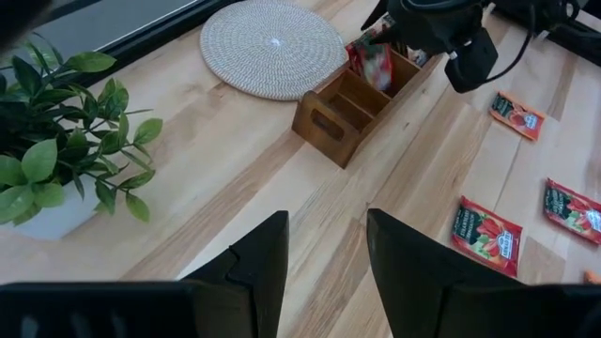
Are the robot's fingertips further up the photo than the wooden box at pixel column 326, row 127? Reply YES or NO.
NO
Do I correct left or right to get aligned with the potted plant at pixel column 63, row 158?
Left
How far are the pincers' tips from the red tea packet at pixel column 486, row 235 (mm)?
295 millimeters
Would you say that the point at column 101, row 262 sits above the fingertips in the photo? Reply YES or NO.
NO
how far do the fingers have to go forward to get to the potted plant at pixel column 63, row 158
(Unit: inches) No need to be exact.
4 inches
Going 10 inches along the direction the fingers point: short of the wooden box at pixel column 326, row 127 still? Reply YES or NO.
NO
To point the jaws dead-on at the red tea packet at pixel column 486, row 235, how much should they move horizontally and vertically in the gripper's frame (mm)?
Right: 190 millimeters and down: 122 millimeters
